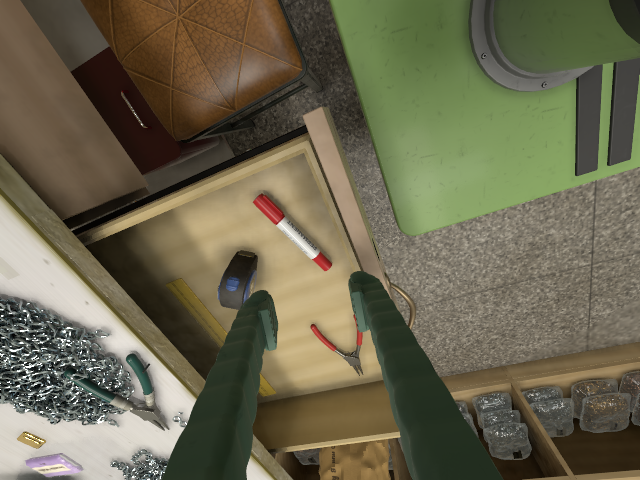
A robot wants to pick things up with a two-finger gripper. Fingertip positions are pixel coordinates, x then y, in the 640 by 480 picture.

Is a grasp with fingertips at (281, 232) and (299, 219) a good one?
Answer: Yes

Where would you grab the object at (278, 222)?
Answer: [[285, 239], [306, 223]]

